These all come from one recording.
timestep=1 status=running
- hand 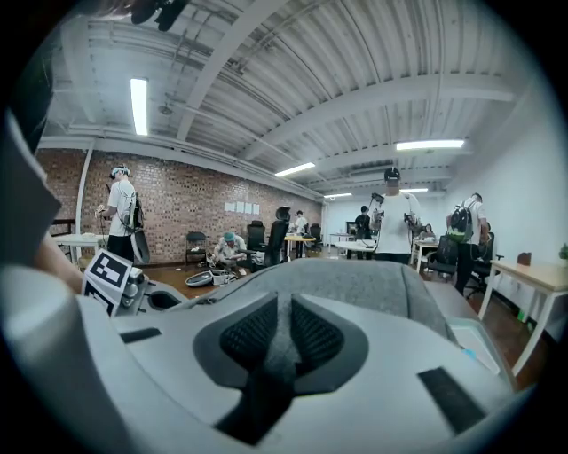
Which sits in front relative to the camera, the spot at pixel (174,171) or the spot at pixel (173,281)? The spot at pixel (173,281).
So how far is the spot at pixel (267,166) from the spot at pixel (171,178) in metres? 2.74 m.
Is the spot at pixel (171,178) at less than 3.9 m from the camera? Yes.
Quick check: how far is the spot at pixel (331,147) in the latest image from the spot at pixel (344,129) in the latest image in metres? 0.74 m.
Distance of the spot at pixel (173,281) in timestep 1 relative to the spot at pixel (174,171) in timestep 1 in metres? 2.33 m.
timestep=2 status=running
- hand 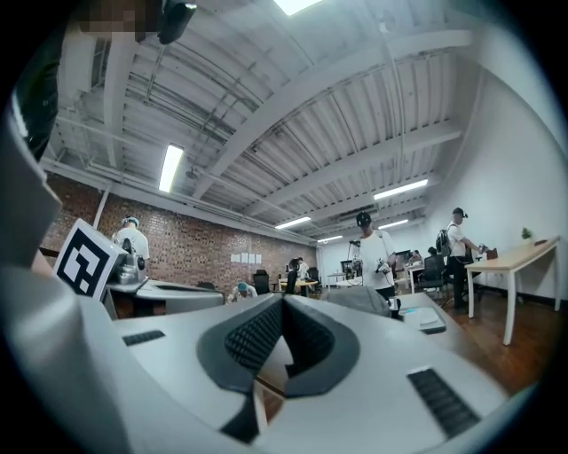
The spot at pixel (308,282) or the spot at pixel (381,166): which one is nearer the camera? The spot at pixel (381,166).
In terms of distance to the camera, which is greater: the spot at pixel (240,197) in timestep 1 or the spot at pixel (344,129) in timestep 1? The spot at pixel (240,197) in timestep 1.
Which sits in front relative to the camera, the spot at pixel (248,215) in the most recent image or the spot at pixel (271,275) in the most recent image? The spot at pixel (248,215) in the most recent image.
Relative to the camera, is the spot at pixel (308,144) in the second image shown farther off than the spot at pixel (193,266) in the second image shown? No.
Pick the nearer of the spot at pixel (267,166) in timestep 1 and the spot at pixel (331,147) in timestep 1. The spot at pixel (331,147) in timestep 1.
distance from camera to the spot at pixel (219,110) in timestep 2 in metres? 1.34 m.
